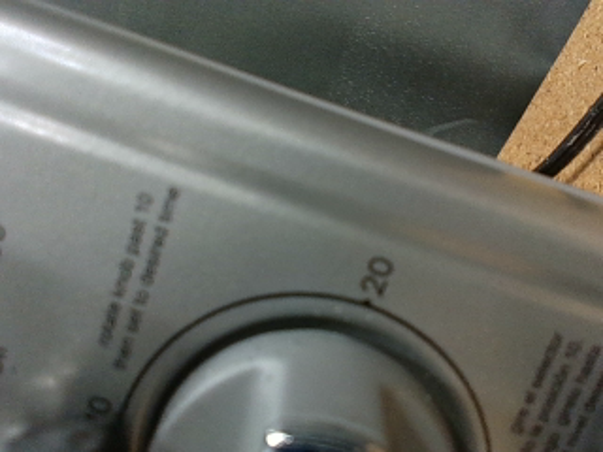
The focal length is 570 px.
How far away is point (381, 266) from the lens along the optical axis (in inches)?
2.41

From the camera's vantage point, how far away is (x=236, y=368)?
0.200 ft

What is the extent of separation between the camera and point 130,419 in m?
0.066

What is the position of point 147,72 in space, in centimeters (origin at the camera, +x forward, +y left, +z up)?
(5.9, 1.7, 1.6)

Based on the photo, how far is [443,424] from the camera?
64 mm

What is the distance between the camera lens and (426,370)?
64 millimetres

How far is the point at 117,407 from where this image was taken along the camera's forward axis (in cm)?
6.6

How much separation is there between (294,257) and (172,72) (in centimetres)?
2.3

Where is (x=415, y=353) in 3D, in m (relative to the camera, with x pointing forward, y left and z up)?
(0.063, -0.011, -0.014)

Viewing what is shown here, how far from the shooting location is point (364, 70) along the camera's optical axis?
0.305 m

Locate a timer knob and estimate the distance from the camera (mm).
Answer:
(283, 387), 57 mm

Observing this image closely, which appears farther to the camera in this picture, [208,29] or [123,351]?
[208,29]

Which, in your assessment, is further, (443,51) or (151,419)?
(443,51)

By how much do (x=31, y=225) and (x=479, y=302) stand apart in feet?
0.159

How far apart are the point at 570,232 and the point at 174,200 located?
42 mm

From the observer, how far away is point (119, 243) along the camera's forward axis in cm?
6.2

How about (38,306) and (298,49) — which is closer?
(38,306)
